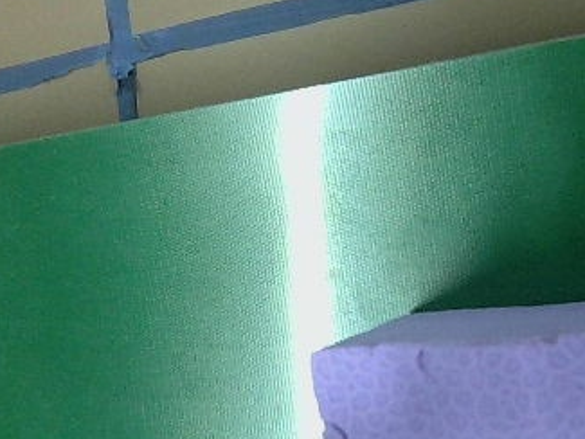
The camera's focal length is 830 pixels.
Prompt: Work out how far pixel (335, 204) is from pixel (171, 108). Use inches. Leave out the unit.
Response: 5

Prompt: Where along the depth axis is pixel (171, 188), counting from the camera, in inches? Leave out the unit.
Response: 9

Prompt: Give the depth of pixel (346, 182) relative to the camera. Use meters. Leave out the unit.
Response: 0.22

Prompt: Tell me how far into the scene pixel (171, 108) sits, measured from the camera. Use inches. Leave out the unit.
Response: 13

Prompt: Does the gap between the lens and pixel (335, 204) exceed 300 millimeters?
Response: no

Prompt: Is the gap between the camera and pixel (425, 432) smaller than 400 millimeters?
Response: yes

